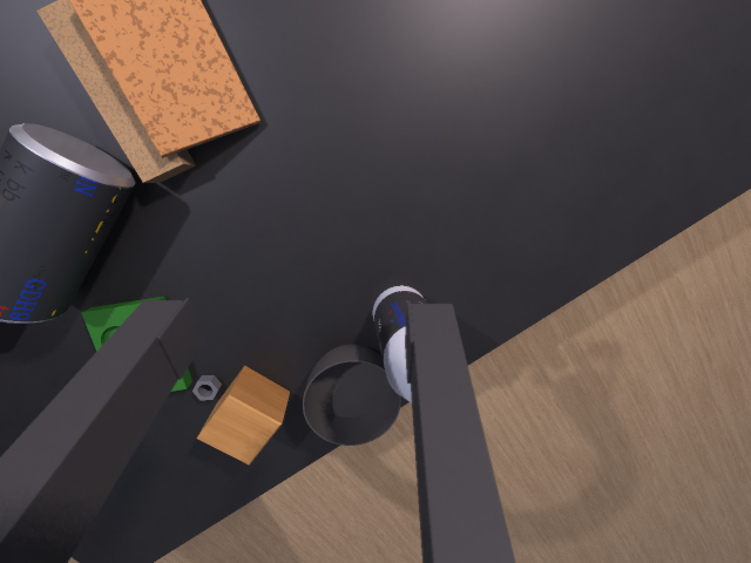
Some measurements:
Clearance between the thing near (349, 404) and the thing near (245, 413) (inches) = 0.7
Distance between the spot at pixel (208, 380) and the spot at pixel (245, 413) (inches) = 2.3
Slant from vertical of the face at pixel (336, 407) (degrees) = 89
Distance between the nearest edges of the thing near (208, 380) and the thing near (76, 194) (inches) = 4.3
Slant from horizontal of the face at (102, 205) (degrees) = 69
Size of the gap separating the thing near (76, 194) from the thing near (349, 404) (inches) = 7.2
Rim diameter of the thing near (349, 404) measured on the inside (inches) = 3.1
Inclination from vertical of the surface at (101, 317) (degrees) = 89
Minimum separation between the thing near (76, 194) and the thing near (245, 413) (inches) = 5.3
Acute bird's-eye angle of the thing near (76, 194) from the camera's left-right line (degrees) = 55
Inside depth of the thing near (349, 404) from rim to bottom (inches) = 1.3
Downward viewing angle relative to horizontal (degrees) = 74
